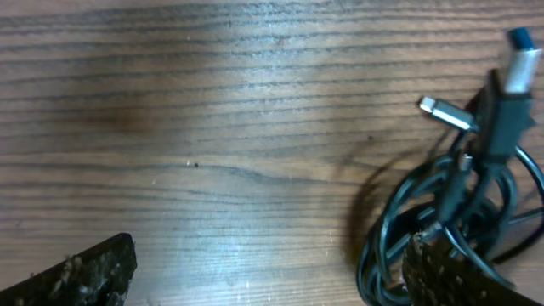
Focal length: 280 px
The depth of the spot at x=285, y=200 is 0.158 metres.
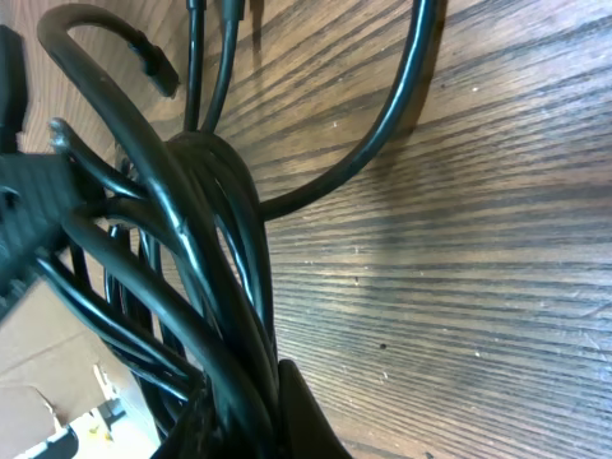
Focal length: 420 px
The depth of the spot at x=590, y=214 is 0.087 metres.
